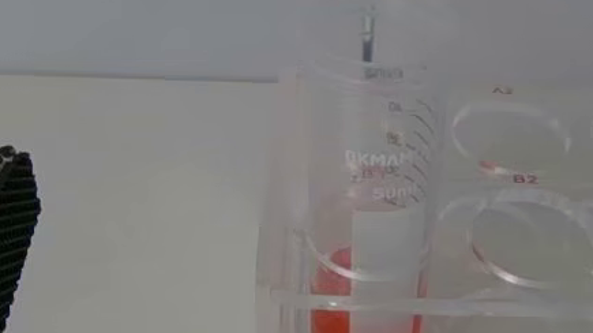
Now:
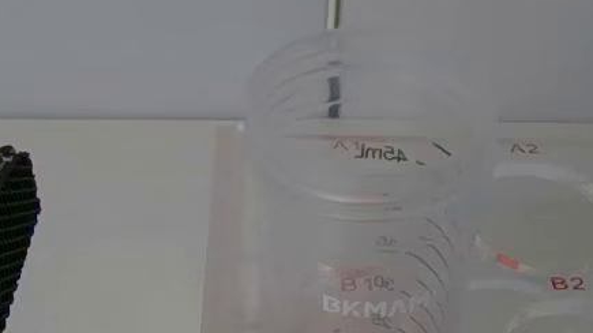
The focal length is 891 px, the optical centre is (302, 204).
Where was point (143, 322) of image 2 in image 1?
[210, 232]
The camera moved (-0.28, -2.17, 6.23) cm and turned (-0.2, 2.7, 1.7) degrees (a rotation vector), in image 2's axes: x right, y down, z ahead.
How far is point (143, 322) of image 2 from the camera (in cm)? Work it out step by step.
In image 1: (210, 232)
Lens distortion: small
Without the rotation = (210, 232) rotated by (0.2, -2.7, -1.7) degrees = (168, 232)
Shift in y = 232 − 322 = -90 px
Pixels from centre = 232 − 204 = 28 px
Depth = (focal length × move down − pixels from centre × move ahead) ÷ shift = (891 × (-2.17) − 28 × 6.23) ÷ (-90) = (-1933.47 − 174.44) ÷ (-90) = -2107.91 ÷ (-90) = 23.4 cm
